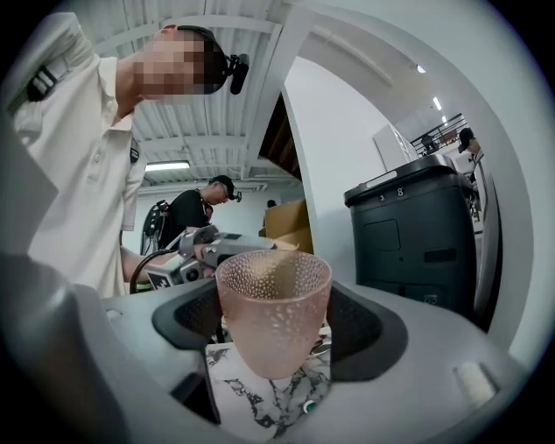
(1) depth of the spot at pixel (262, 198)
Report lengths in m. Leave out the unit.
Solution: 3.86
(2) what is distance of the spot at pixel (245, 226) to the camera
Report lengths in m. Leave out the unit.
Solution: 3.62
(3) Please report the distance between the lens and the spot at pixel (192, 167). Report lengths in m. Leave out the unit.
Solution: 2.66
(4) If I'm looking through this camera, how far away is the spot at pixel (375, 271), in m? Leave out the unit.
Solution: 0.52
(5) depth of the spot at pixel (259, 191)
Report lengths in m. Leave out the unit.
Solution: 3.87
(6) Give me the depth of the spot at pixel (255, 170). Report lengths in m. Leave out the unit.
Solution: 3.02
